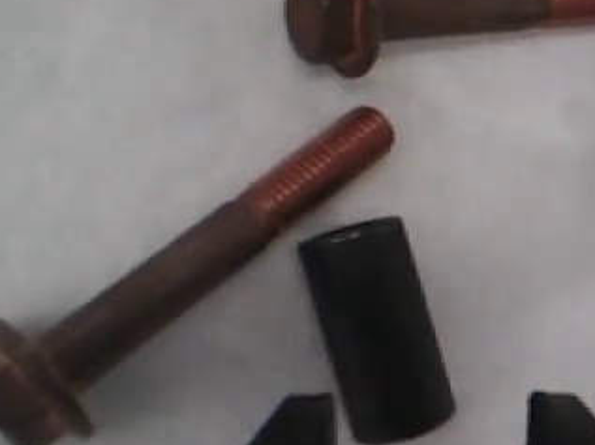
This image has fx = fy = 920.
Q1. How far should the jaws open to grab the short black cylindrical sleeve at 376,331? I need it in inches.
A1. 0.7

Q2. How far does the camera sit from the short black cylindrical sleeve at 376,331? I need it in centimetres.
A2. 14.2

